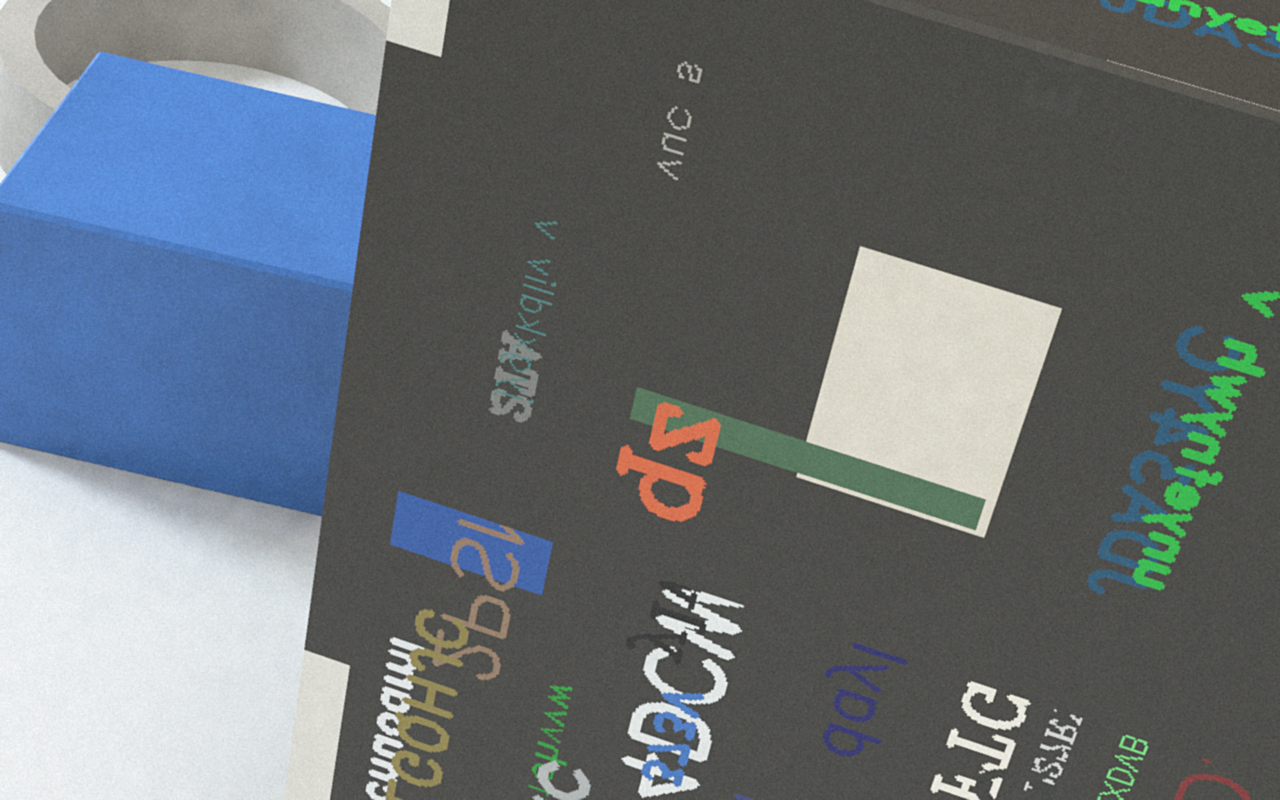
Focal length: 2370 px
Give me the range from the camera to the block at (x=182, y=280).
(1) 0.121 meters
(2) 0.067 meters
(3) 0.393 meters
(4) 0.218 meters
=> 3
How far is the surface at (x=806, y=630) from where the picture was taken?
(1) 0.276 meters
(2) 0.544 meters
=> 1
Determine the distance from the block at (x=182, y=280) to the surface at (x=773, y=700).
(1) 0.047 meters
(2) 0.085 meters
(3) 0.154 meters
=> 3
